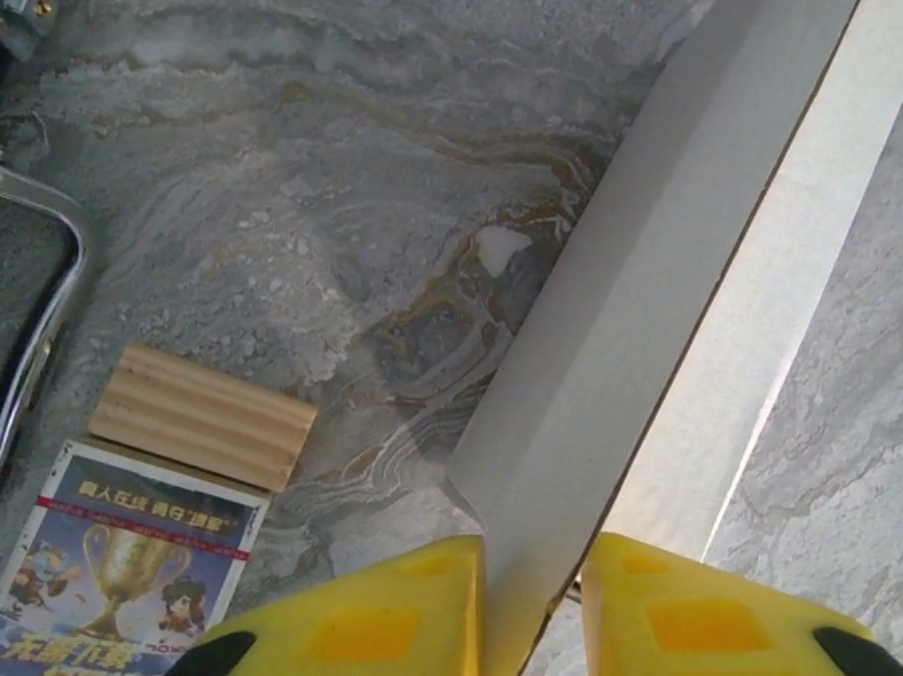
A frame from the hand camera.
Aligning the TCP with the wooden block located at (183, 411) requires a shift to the left.
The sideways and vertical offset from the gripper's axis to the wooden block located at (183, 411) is 0.107 m left and 0.034 m down.
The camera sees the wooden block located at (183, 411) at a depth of 0.193 m.
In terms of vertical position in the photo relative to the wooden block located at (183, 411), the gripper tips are further down.
